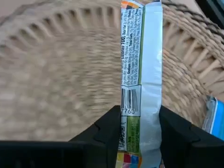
> Does the granola bar at (141, 60) lie farther from the camera than the point at (19, 71)?
No.
> Does the point at (139, 131) lie farther from the camera than the point at (108, 51)?
No.
> Does the point at (110, 34) lie farther from the camera than the point at (144, 128)?
Yes.
> Does the point at (102, 44) lie farther from the camera than the point at (130, 107)?
Yes.
> Distance of the granola bar at (141, 60) relative to the point at (110, 34)? Don't use digits.
Ten centimetres.
